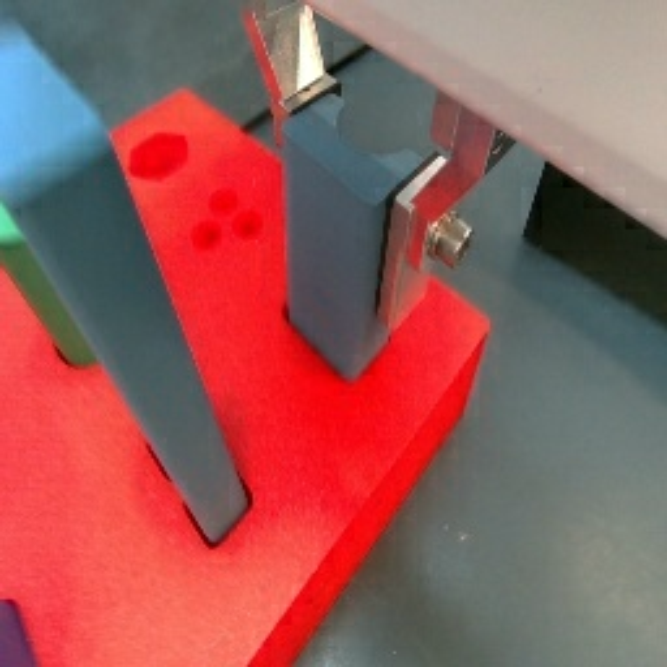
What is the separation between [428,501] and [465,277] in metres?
0.112

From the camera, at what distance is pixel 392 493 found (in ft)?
0.525

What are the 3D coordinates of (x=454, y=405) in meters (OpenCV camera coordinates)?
(0.057, 0.023, 0.179)

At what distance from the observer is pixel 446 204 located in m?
0.103

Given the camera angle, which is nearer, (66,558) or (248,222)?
(66,558)

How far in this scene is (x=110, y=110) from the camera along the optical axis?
27.7 centimetres

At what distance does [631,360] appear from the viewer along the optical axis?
0.214m

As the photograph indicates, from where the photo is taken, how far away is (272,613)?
4.71 inches

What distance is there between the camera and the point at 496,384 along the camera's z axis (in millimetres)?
211

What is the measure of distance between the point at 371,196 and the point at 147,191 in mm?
159

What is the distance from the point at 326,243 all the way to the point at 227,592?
0.086m

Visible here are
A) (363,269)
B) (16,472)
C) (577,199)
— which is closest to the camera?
(363,269)

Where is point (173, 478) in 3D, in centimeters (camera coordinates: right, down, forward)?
(-3.8, 2.7, 10.2)

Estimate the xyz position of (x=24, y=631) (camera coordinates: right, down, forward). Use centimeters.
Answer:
(-8.7, 6.4, 11.8)

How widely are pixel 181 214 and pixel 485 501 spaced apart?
18.1cm

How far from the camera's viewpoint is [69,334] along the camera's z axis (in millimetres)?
153

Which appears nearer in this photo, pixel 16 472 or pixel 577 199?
pixel 16 472

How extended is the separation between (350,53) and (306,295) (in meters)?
0.295

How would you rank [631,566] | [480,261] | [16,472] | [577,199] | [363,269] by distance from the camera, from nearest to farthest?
[363,269] → [16,472] → [631,566] → [577,199] → [480,261]

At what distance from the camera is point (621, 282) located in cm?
22.8

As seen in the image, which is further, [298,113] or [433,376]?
[433,376]

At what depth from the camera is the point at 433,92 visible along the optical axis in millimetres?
353

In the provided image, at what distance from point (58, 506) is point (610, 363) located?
256 mm
